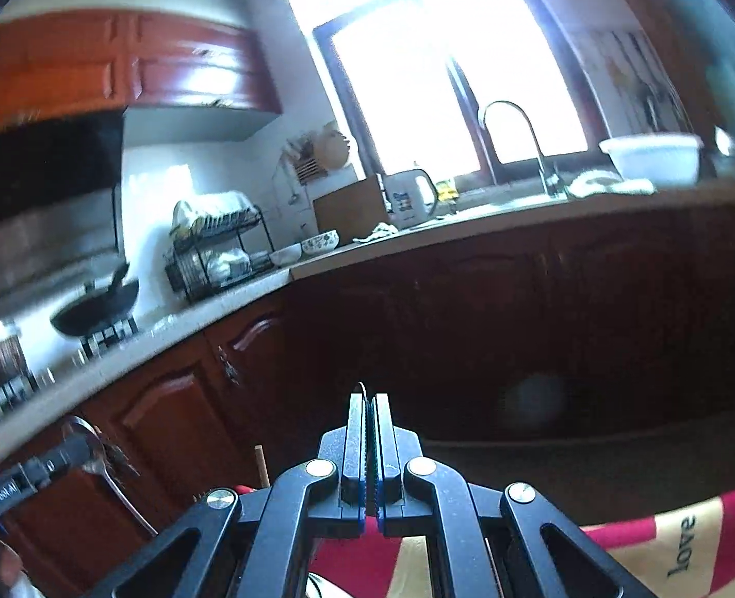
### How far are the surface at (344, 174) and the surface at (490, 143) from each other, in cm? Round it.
Roughly 71 cm in a straight line.

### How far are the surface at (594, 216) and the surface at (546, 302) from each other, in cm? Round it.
Roughly 26 cm in a straight line.

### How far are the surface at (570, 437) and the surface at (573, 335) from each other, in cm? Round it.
Roughly 38 cm in a straight line.

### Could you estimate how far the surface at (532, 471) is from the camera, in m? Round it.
Depth: 0.81 m.

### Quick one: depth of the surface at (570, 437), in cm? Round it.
Somewhere near 82 cm.

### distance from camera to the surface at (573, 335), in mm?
Looks like 727 mm.

